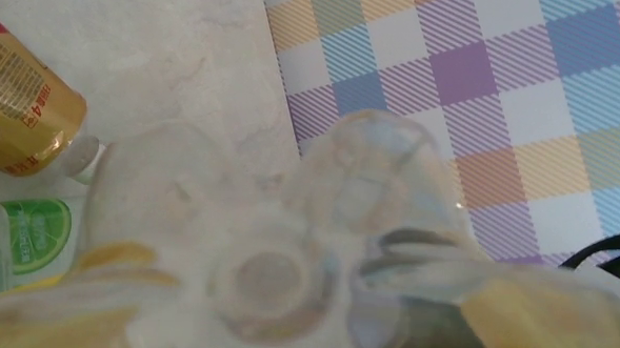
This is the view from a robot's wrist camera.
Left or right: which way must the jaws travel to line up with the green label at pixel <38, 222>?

left

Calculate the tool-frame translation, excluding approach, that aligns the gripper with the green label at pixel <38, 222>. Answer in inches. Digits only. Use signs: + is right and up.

-5.3, -3.0

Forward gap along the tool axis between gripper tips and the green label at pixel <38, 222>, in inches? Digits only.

4.3

